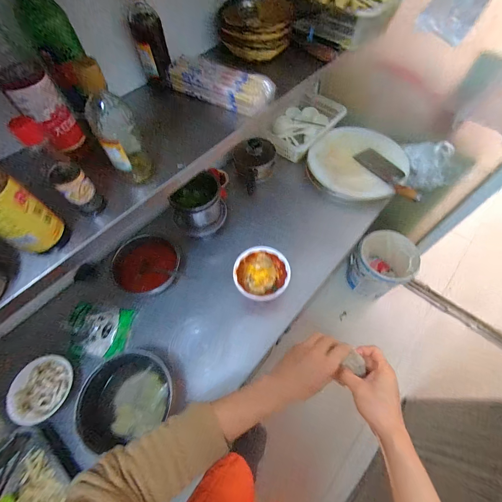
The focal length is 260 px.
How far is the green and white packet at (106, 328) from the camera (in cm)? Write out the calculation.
Endpoints: (68, 323), (132, 323)
Actual span ≈ 18.2 cm
Span in pixels = 132 − 68 = 64 px
Distance = focal length × actual span / span in pixels = 260 × 18.2 / 64 = 73.9 cm
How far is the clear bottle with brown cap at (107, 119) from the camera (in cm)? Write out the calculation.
Endpoints: (80, 58), (143, 183)
Actual span ≈ 23.8 cm
Span in pixels = √((143 − 80)² + (183 − 58)²) = 140 px
Distance = focal length × actual span / span in pixels = 260 × 23.8 / 140 = 44.2 cm
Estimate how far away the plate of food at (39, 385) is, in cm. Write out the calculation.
Endpoints: (9, 419), (68, 360)
Actual span ≈ 21.0 cm
Span in pixels = √((68 − 9)² + (419 − 360)²) = 83 px
Distance = focal length × actual span / span in pixels = 260 × 21.0 / 83 = 65.8 cm
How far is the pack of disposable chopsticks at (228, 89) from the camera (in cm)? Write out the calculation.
Endpoints: (169, 67), (274, 99)
Actual span ≈ 25.5 cm
Span in pixels = √((274 − 169)² + (99 − 67)²) = 110 px
Distance = focal length × actual span / span in pixels = 260 × 25.5 / 110 = 60.3 cm
